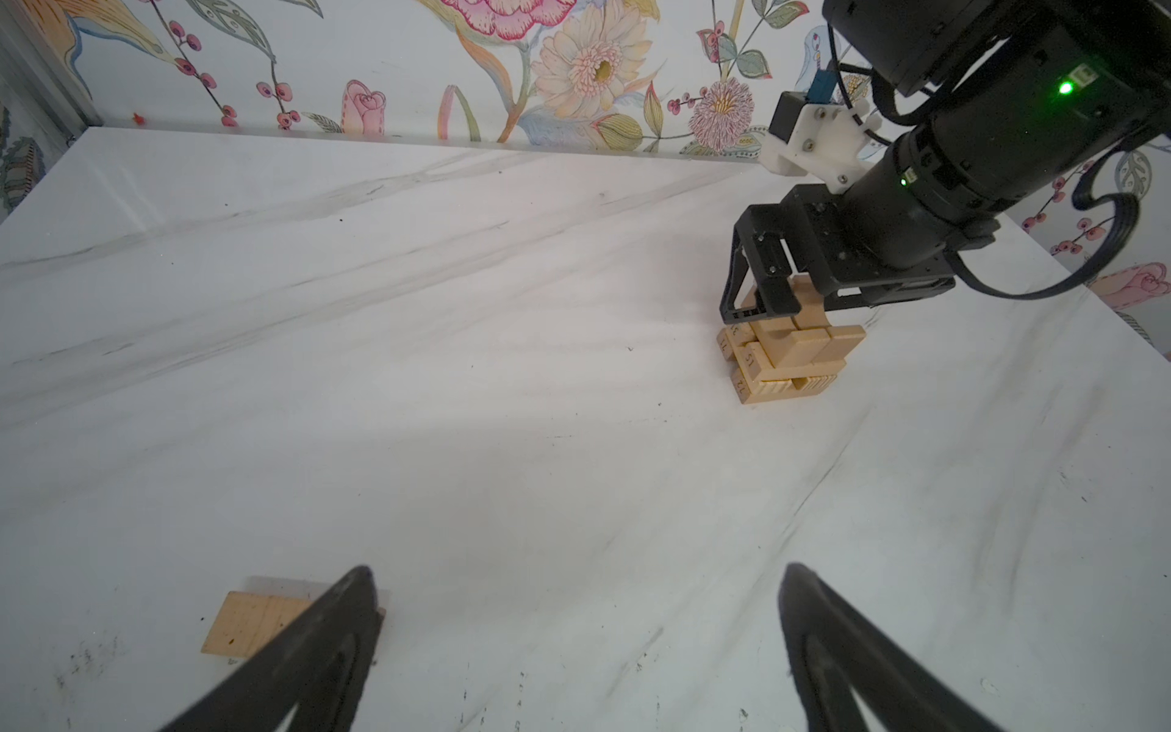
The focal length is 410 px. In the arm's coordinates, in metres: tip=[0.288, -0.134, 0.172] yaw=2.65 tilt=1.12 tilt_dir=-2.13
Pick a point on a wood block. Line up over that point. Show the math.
Wood block: at (254, 616)
Going straight down, the gripper lands at: (531, 648)
Gap right in the picture ≈ -0.138 m
Gap up in the picture ≈ 0.011 m
Picture right, in the arm's axes = (cos(yaw), sin(yaw)) = (cos(2.65), sin(2.65)) = (-0.882, 0.472)
Picture up, in the arm's axes = (-sin(yaw), cos(yaw)) = (-0.472, -0.882)
Move = gap right * picture right + gap up * picture up = -0.138 * (-0.882, 0.472) + 0.011 * (-0.472, -0.882) = (0.117, -0.075) m
New position = tip + move = (0.288, -0.134) + (0.117, -0.075) = (0.405, -0.209) m
Length of the move = sqrt(0.117^2 + (-0.075)^2) = 0.139 m
Already lined up (within 0.02 m)? 0.139 >= 0.02, so no
